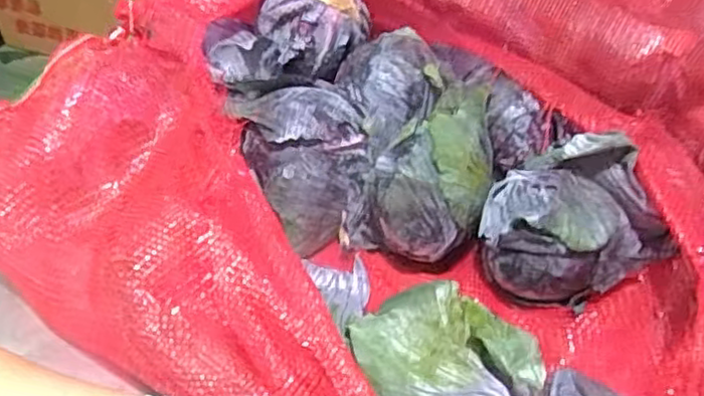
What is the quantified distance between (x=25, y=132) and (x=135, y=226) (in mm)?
167

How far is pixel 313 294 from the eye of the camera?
52.8 centimetres

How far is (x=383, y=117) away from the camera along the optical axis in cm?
76.0

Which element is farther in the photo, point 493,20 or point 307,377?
point 493,20

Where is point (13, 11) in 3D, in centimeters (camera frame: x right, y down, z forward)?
(-113.5, -62.6, 228.2)

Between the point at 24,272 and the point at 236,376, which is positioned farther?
the point at 24,272

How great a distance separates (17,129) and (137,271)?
216mm

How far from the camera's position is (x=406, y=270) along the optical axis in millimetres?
705

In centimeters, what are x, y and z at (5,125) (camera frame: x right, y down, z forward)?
(-34.6, -7.3, 68.0)

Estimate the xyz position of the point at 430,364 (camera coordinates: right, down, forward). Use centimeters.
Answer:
(6.7, 14.2, 58.0)

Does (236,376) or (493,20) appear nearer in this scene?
(236,376)

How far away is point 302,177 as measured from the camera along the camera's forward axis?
64.8cm

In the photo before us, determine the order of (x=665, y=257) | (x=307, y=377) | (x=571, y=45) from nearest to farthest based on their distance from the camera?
(x=307, y=377)
(x=665, y=257)
(x=571, y=45)

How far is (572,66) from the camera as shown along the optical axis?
74.6cm

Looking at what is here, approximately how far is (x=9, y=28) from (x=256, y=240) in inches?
84.36

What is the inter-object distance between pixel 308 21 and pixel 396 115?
0.152 m

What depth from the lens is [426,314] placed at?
609 mm

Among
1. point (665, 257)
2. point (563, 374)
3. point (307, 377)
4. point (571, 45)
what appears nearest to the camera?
point (307, 377)

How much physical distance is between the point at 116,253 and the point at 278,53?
31.3cm

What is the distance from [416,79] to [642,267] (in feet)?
0.990

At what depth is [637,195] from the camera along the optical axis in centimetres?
62.0

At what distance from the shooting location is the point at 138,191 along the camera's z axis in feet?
2.056

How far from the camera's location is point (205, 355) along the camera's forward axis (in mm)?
534
